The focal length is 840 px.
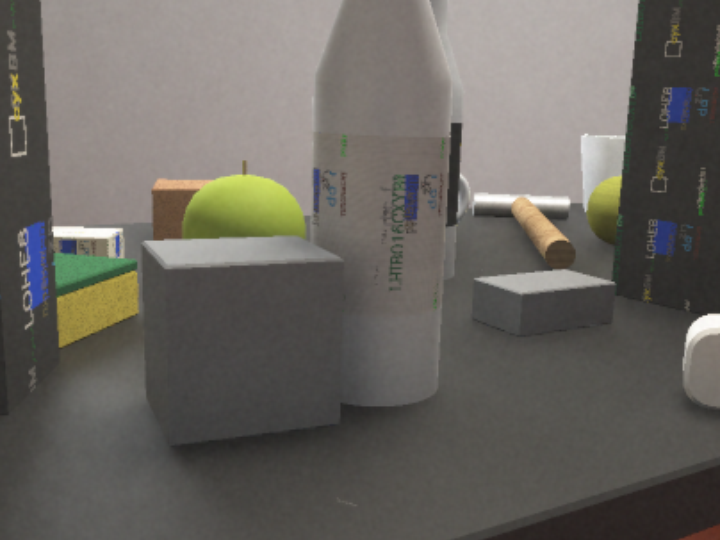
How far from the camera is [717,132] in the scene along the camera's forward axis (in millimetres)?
524

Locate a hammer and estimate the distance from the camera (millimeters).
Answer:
(533, 221), 795 millimeters

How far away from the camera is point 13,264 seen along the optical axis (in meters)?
0.348

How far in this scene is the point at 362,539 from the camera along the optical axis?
0.252 m

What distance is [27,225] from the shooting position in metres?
0.364

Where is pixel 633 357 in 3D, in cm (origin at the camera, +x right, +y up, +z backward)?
(14.6, -4.7, -44.6)

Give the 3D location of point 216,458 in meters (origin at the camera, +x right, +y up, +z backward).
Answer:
(-0.052, -0.069, -0.307)

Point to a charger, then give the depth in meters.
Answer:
[717, 362], 0.363 meters

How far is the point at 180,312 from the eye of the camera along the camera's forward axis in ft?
1.007

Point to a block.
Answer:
(542, 302)

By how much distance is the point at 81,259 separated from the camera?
494 mm

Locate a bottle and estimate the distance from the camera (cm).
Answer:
(385, 148), 34.2 cm

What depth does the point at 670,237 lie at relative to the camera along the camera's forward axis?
21.87 inches

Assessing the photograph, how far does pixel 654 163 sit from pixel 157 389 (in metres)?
0.376

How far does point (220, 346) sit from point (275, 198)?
25.2 centimetres

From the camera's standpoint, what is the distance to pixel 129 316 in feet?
1.616
